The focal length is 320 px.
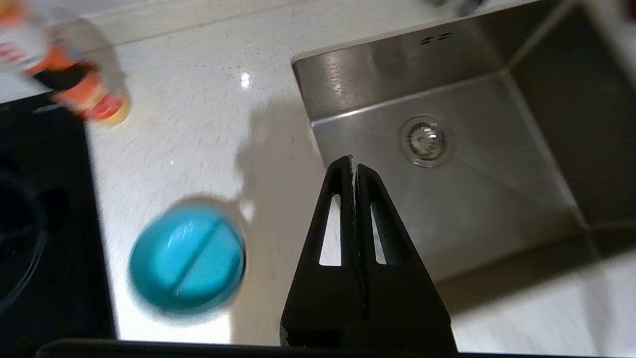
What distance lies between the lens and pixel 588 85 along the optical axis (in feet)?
1.890

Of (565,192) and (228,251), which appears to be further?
(565,192)

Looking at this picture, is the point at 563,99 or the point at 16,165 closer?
the point at 16,165

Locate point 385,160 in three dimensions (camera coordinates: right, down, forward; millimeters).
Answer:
(141, -48, 696)

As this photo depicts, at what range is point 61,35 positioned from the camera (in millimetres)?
442

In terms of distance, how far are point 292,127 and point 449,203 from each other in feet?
1.306

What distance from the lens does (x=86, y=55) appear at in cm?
47.5

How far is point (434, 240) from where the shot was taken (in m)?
0.655

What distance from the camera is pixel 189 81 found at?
470 mm

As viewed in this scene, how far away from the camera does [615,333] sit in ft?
1.266

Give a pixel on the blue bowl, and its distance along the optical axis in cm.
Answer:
(188, 258), 38.9 cm

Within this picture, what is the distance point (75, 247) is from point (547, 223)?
81.7 centimetres

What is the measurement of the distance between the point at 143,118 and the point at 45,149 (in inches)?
5.22

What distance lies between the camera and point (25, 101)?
44.8 centimetres

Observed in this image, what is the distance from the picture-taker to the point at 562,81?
2.048ft

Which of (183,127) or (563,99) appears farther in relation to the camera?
(563,99)

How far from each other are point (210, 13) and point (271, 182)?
0.281 metres

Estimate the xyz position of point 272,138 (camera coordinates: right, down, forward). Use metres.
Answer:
(-0.066, -0.062, 0.450)
